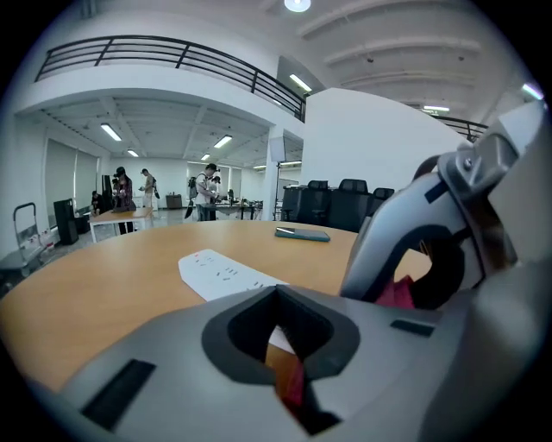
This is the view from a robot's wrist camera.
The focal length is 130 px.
Input: Depth of the dark phone seen at (302,233) from the viewer?
(A) 162cm (B) 41cm (C) 81cm (D) 322cm
Output: (B)
Input: Report the depth value at the spot at (179,125).
(A) 113cm (B) 257cm (C) 170cm
Output: (B)
Input: From where this photo was taken, how far away is the white power strip seen at (227,274)?
(A) 10cm (B) 15cm
Output: (B)
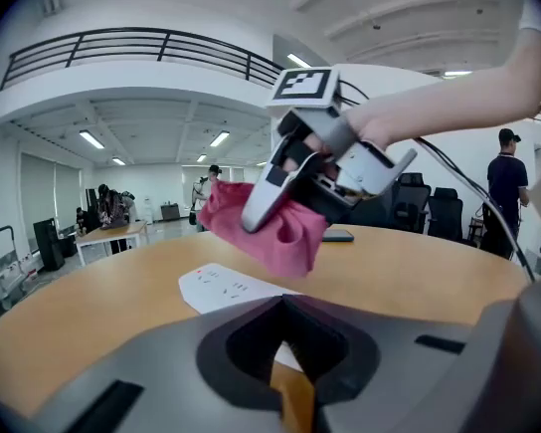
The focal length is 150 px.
Input: Depth of the cloth seen at (267,229) from the viewer?
(A) 23cm (B) 35cm (C) 16cm (D) 52cm
Output: (C)
Input: Report the depth value at the spot at (294,257).
(A) 23cm (B) 14cm
Output: (B)
Input: From where this photo was taken, how far away is the spot at (257,163)?
(A) 521cm (B) 325cm
Output: (A)
